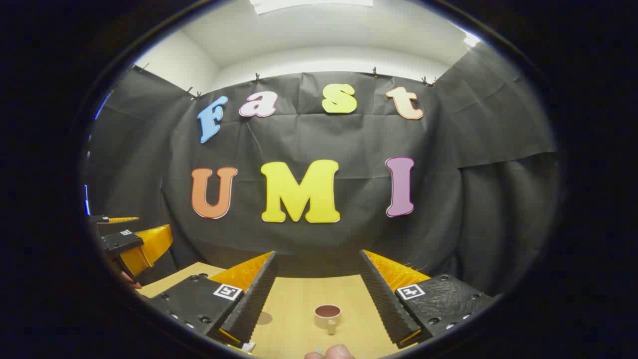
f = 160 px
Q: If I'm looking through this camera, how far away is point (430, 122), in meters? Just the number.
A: 0.72
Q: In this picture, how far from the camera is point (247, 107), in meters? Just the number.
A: 0.79
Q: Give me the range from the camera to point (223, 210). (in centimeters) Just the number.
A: 69
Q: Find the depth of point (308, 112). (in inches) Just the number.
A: 31
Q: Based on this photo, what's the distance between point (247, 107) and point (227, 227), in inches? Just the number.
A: 30
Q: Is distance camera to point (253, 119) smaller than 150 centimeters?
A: yes
